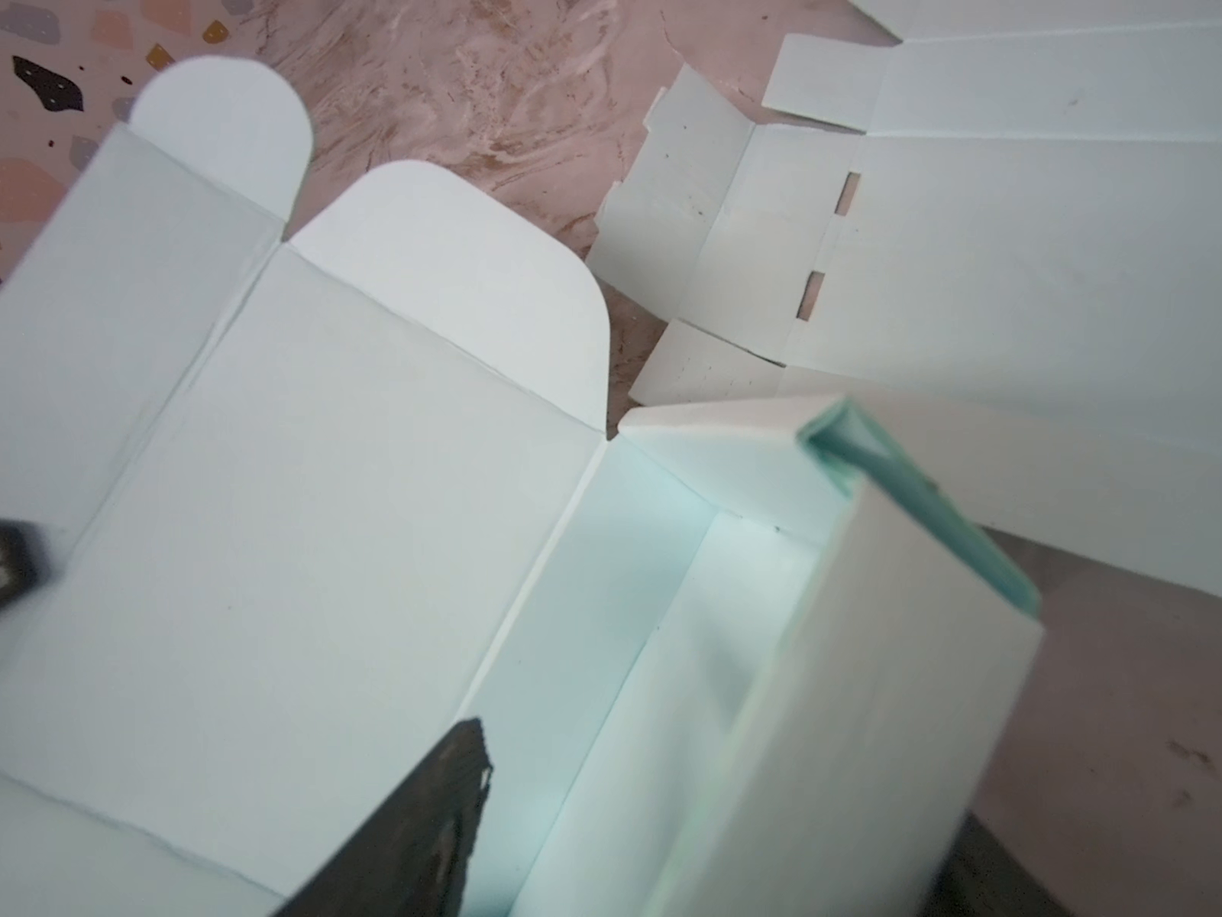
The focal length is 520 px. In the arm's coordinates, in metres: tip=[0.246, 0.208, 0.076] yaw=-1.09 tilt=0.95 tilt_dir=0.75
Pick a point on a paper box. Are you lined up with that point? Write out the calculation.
Paper box: pixel (363, 545)
Where the gripper would land if lowered vertically: (741, 732)
Offset right in the picture: about -0.088 m
Offset up in the picture: about 0.044 m
Picture right, in the arm's axes = (cos(yaw), sin(yaw)) = (cos(-1.09), sin(-1.09)) = (0.462, -0.887)
Picture up, in the arm's axes = (-sin(yaw), cos(yaw)) = (0.887, 0.462)
Move = offset right * picture right + offset up * picture up = -0.088 * (0.462, -0.887) + 0.044 * (0.887, 0.462) = (-0.002, 0.098) m
New position = tip + move = (0.246, 0.208) + (-0.002, 0.098) = (0.244, 0.306) m
Length of the move = sqrt((-0.002)^2 + 0.098^2) = 0.098 m
Lined up (within 0.02 m)? 0.098 >= 0.02, so no
